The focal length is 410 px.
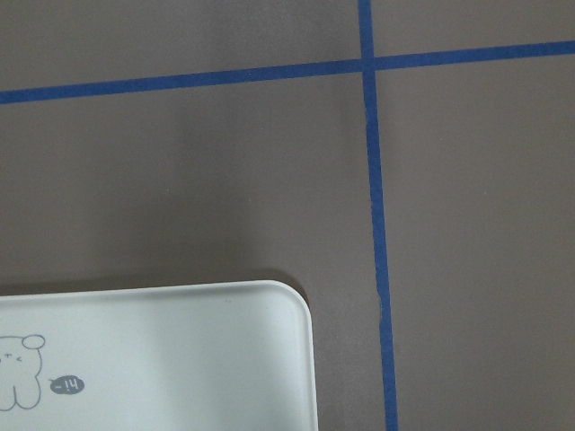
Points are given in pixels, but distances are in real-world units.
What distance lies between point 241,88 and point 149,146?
8.6 cm

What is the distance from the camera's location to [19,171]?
1.091ft

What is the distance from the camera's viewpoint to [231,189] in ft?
1.09

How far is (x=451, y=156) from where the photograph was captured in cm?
32.6

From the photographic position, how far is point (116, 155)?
330 millimetres

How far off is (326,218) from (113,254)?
17.5 cm

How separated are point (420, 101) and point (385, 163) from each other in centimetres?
5.5

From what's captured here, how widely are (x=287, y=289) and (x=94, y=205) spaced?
169 millimetres

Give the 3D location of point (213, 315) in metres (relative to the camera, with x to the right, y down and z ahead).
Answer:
(-0.060, 0.083, 0.336)

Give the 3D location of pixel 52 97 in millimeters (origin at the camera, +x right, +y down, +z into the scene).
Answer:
(-186, -92, 328)

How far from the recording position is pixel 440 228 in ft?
1.09

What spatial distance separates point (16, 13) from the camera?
1.060ft

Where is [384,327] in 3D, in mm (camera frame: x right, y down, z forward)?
(78, 92, 337)

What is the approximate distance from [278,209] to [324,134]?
7.0 cm

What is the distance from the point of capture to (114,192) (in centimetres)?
33.3

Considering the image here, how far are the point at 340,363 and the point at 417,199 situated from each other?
0.482ft

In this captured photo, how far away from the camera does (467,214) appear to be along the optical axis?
330 mm

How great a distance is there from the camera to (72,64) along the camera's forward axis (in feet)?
1.07
